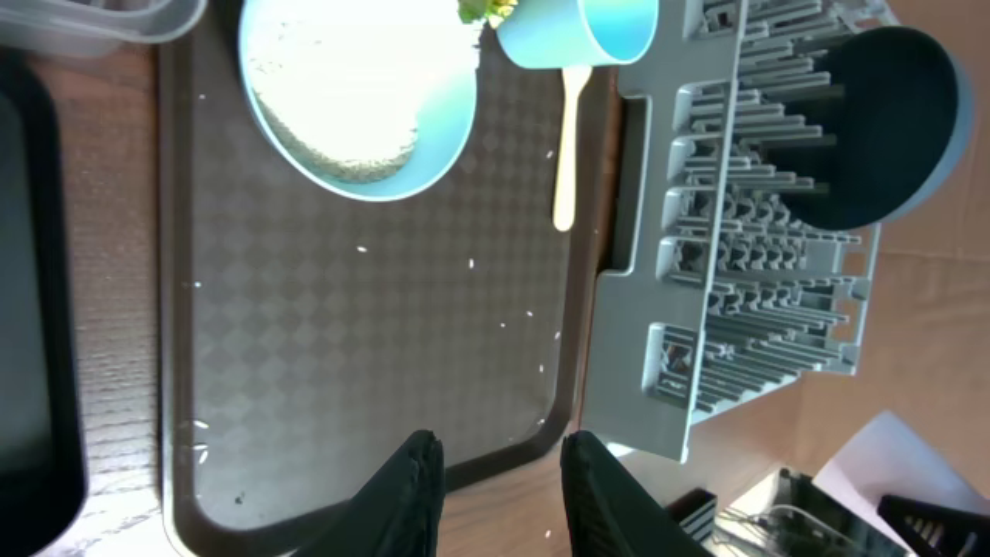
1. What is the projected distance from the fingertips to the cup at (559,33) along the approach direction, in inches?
10.0in
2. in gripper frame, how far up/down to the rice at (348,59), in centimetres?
up by 6.0cm
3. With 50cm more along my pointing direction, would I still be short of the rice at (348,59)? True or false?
false
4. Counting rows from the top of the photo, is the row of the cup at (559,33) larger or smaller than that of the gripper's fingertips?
smaller
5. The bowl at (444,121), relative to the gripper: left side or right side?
left
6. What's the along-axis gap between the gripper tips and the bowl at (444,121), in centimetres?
22.1cm
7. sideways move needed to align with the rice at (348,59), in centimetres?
left by 7.9cm
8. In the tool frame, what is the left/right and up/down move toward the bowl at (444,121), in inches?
left by 1.2in, up by 1.1in
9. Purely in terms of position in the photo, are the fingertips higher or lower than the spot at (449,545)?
higher
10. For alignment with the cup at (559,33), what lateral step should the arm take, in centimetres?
right by 3.5cm
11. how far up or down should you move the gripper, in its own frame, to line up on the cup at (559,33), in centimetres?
up by 7.3cm
